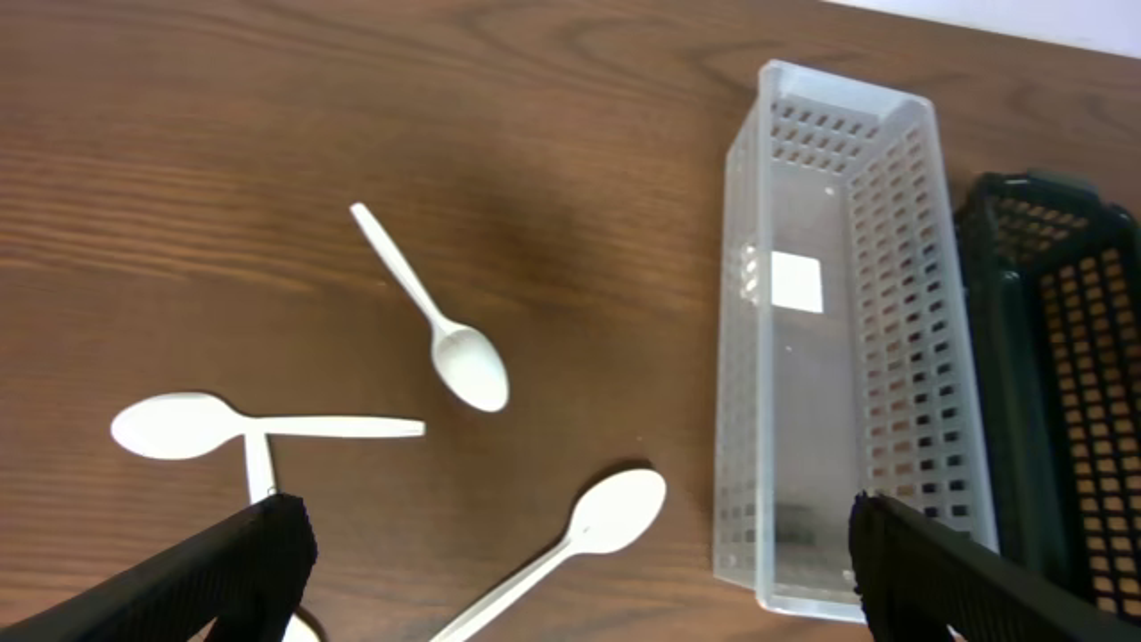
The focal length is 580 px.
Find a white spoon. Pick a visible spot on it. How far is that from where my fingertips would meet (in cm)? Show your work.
Where the fingertips would meet: at (568, 526), depth ≈ 9.5 cm
White spoon: at (175, 425), depth ≈ 32.3 cm
Forward = object depth − fingertip depth = 32.3 − 9.5 = 22.8 cm
Right of the fingertips ≈ -22.4 cm
Down from the fingertips ≈ 2.5 cm
Total distance = √(forward² + right² + down²) = √(22.8² + (-22.4)² + 2.5²) = 32.1 cm
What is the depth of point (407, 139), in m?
0.420
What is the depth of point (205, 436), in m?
0.324
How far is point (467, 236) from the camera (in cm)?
40.1
